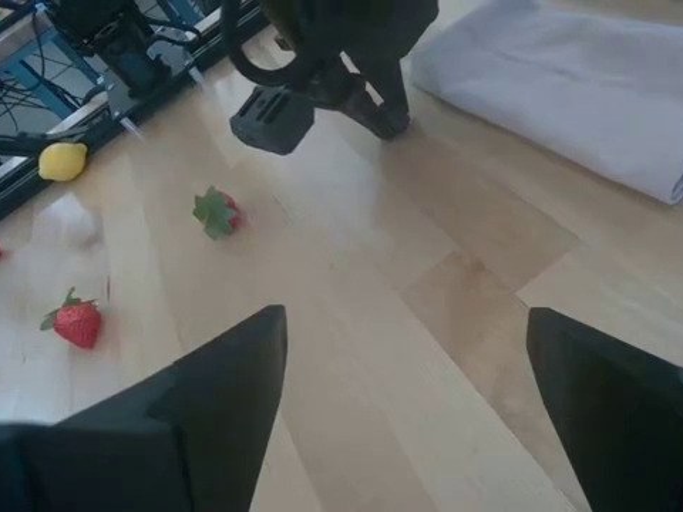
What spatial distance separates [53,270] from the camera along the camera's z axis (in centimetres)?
48.6

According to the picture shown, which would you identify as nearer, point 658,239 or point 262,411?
point 262,411

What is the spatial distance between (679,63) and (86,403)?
0.451m

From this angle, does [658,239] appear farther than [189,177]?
No

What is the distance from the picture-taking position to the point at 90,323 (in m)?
0.375

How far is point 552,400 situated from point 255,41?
0.637 m

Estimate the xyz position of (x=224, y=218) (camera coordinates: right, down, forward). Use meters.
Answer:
(-0.093, -0.030, 0.377)

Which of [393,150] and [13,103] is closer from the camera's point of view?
[393,150]

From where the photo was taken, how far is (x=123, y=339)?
367 millimetres

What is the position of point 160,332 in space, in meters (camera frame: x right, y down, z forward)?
(-0.134, 0.057, 0.352)

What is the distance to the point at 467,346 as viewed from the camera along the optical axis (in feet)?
0.770

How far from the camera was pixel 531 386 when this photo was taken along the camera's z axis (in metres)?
0.209

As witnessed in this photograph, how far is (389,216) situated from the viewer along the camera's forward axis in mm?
316

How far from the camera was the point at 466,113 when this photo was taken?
1.129 ft

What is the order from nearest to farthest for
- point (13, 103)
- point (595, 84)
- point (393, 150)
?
point (595, 84), point (393, 150), point (13, 103)

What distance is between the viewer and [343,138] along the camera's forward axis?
1.299 feet

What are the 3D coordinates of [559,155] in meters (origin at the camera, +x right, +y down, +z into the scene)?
(0.137, -0.063, 0.280)

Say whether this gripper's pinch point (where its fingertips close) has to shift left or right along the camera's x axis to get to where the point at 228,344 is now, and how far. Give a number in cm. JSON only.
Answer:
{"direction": "left", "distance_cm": 3.7}

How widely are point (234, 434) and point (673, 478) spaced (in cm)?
6.5

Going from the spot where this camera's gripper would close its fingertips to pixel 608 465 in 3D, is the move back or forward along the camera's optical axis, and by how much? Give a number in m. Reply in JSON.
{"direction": "back", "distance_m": 0.033}

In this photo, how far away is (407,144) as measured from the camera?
0.354 metres

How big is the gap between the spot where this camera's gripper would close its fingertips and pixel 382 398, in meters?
0.143

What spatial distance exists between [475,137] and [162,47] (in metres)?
0.506

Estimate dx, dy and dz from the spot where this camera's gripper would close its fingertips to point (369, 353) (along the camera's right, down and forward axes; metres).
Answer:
(-0.001, 0.036, 0.151)

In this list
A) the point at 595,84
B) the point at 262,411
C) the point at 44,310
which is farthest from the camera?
the point at 44,310

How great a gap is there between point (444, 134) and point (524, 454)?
0.753 feet

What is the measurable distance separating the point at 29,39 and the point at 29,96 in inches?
9.19
